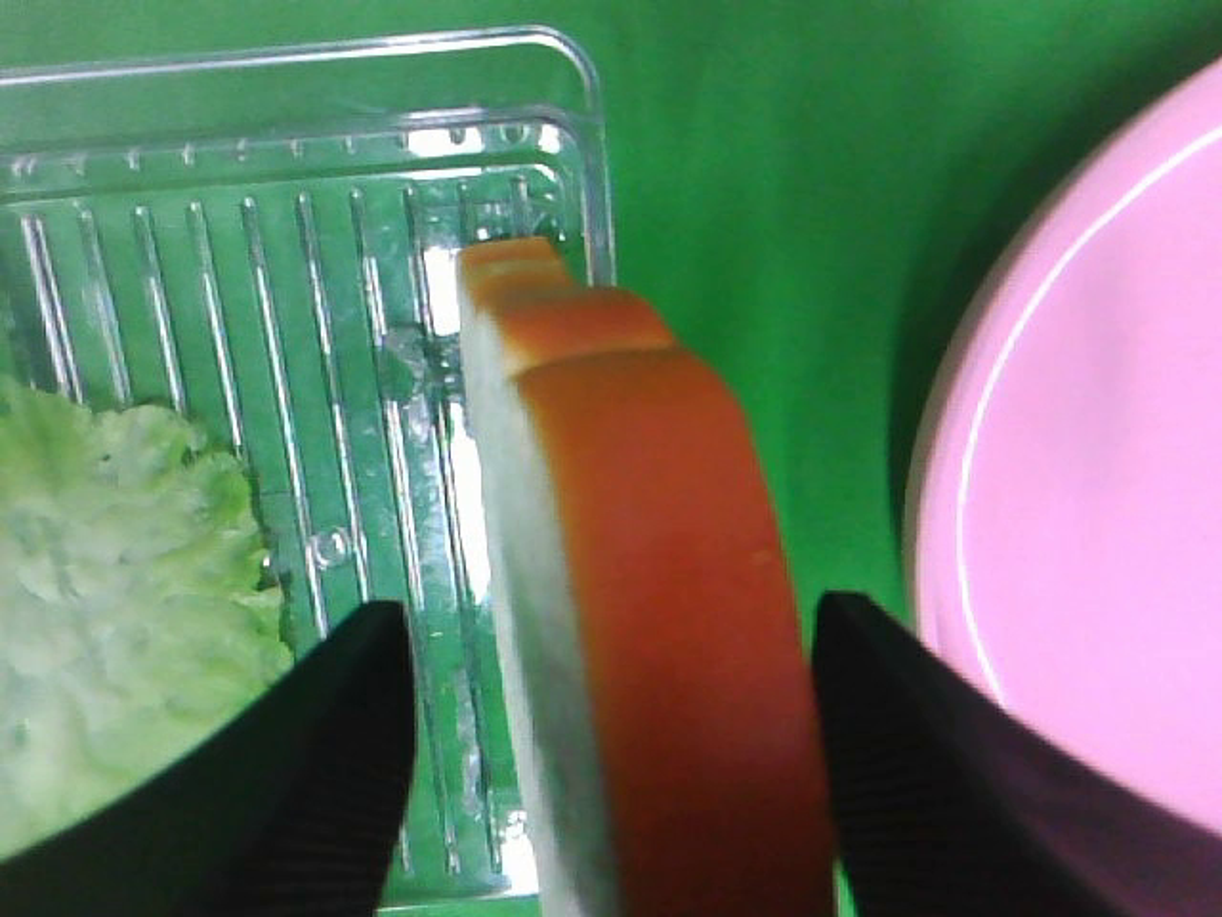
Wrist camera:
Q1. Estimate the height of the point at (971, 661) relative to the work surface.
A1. approx. 0.02 meters

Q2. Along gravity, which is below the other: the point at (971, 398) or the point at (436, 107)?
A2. the point at (436, 107)

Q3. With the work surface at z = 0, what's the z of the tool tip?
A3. approx. 0.09 meters

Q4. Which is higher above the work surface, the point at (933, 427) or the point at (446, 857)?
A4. the point at (933, 427)

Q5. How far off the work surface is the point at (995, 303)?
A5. approx. 0.03 meters

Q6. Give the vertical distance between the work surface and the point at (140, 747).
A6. approx. 0.02 meters

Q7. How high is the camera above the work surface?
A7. approx. 0.20 meters

